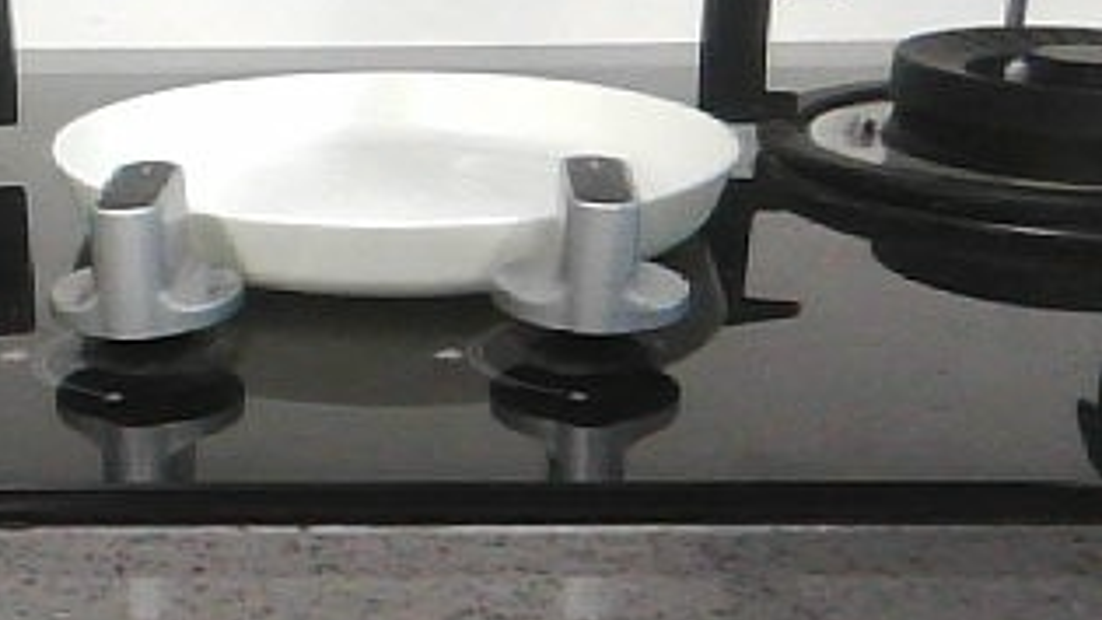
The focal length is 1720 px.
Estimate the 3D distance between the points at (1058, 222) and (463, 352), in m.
0.17
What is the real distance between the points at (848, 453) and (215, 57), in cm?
36.2
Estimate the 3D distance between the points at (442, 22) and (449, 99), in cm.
25.1
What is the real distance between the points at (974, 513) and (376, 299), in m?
0.14
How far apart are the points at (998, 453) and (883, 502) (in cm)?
59.6
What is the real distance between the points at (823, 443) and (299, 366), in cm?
51.2
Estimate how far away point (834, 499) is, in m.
0.31
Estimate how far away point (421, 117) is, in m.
0.55
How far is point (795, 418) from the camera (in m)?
0.84
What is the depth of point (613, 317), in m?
0.35
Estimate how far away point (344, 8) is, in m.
0.78
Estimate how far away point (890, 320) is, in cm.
82.8
